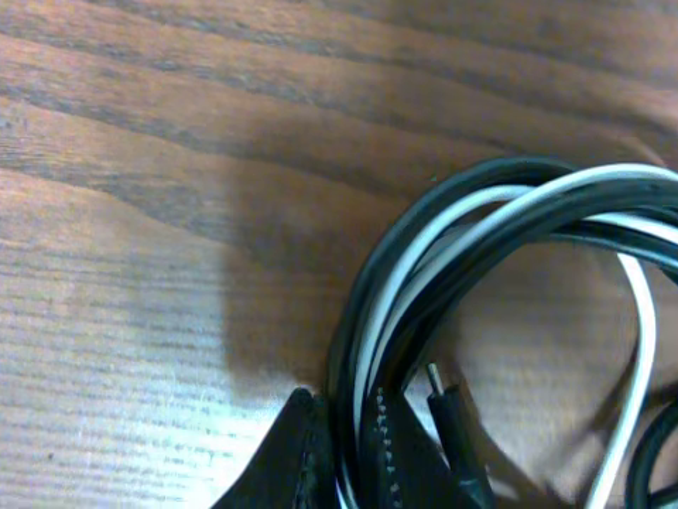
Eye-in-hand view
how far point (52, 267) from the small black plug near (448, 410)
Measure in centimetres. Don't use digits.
ten centimetres

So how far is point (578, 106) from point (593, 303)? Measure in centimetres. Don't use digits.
four centimetres

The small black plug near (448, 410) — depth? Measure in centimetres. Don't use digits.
ten centimetres

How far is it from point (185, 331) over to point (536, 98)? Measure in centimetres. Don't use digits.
nine centimetres

